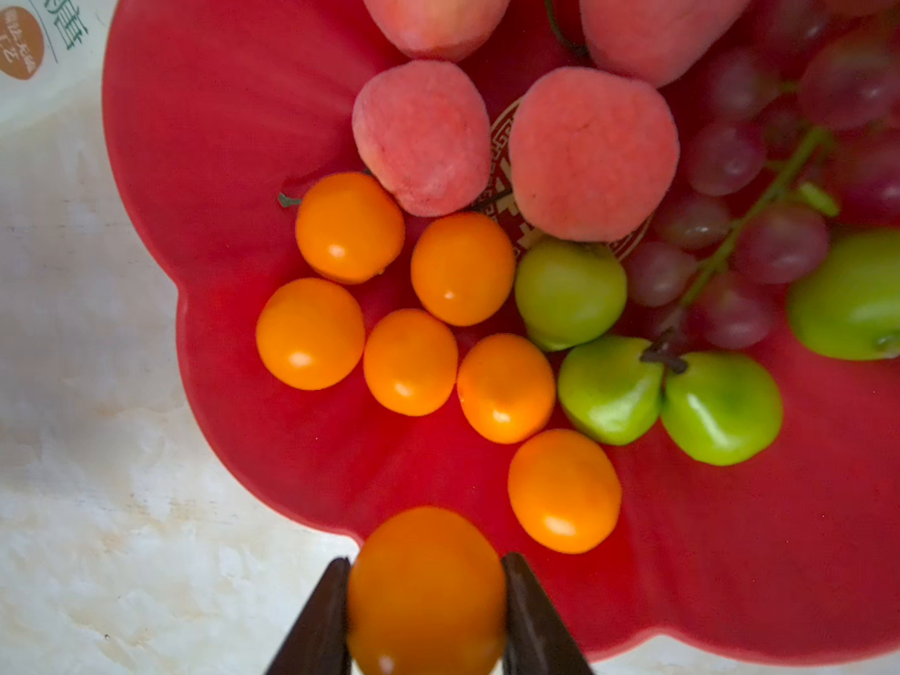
(1) the move, not forward, that aims the claw at the fruit bowl at (x=228, y=135)? Use m. Answer in a sentence.
Solution: Aiming the tool tip at the fruit bowl at (x=228, y=135) without moving forward requires 0.060 m left and 0.079 m up.
(2) if the hand moves 0.04 m straight ahead, does it still fall short of the fruit bowl at (x=228, y=135)
Solution: yes
(3) Can you tell me the distance from the gripper's fingers to the orange tangerine at (x=425, y=625)? Use m. Answer in a sentence.
Solution: The straight-line distance between the gripper tips and the orange tangerine at (x=425, y=625) is 0.020 m.
